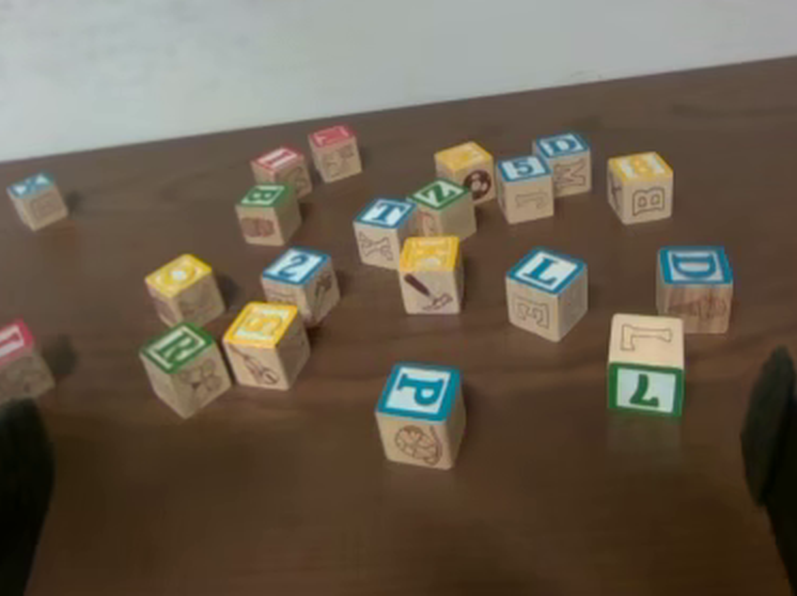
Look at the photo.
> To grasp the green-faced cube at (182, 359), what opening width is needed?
~3.6 centimeters
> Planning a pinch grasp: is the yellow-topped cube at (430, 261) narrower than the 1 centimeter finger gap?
no
